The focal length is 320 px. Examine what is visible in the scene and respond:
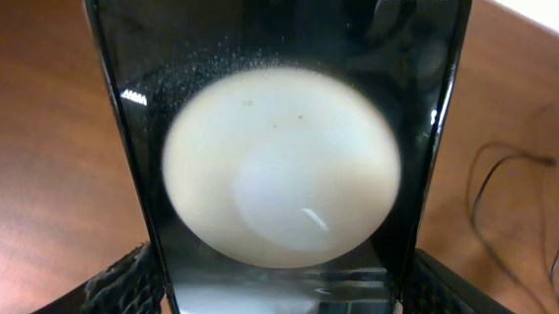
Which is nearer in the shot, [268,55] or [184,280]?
[268,55]

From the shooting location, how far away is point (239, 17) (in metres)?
0.074

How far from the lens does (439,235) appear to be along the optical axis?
1.729ft

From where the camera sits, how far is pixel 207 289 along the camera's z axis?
103 millimetres

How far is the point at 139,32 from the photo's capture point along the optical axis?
0.254 feet

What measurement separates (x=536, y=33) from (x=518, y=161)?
0.263 m

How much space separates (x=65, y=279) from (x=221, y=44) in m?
0.481

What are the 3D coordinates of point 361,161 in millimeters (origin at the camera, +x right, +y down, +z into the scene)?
(22, 1, 84)

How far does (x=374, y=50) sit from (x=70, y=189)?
0.481 meters

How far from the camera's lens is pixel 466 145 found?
0.552 metres

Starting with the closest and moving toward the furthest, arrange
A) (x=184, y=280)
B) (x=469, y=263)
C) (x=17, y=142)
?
1. (x=184, y=280)
2. (x=17, y=142)
3. (x=469, y=263)

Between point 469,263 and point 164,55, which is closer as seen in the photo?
point 164,55

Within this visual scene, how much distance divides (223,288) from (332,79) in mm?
73

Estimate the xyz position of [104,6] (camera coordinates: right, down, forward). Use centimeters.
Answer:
(-4.1, -3.6, 7.6)

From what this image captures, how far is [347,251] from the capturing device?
3.72 inches

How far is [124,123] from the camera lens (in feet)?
0.280

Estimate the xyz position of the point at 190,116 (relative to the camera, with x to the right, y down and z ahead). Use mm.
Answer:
(-23, -10, 83)

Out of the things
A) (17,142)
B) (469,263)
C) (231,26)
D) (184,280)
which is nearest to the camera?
(231,26)

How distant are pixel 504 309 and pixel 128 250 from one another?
47.0 centimetres

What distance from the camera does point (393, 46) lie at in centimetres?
7.4

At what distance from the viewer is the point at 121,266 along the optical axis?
0.078m

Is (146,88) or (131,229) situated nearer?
(146,88)
